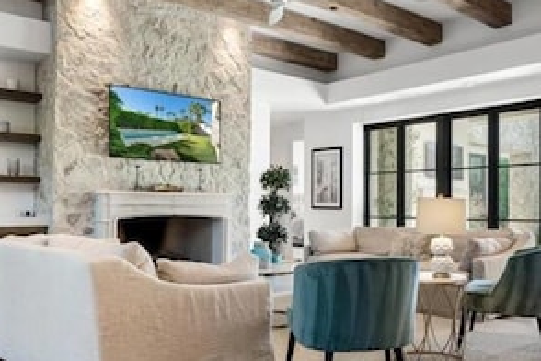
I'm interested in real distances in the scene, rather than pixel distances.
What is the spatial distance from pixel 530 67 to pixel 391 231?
267 centimetres

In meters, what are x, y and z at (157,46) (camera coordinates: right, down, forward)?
(-1.33, -1.59, 7.24)

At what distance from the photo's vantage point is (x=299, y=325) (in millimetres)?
3292

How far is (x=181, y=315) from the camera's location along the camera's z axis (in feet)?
10.6

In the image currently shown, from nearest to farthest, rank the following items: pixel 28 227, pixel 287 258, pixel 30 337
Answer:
1. pixel 30 337
2. pixel 28 227
3. pixel 287 258

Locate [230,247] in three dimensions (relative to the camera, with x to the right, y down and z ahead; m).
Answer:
(-0.50, 0.90, 7.67)

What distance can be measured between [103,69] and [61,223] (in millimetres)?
1808

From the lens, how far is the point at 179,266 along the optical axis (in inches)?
136

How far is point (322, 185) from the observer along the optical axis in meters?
10.8

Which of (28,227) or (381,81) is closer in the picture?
(28,227)

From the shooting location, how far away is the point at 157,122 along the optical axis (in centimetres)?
718

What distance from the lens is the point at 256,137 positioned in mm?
9878

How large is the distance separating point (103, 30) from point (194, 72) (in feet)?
3.85

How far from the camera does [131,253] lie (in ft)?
11.1

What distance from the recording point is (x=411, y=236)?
683 cm

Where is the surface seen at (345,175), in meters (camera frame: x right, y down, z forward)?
(1.38, -0.07, 10.35)

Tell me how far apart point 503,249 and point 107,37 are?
16.3 ft

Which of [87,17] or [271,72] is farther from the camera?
[271,72]

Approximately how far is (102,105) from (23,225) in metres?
1.57

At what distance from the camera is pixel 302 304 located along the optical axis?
10.7 ft

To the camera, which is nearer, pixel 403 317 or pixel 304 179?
pixel 403 317

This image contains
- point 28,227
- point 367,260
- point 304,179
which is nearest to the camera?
point 367,260

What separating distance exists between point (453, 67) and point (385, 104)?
1.95 metres
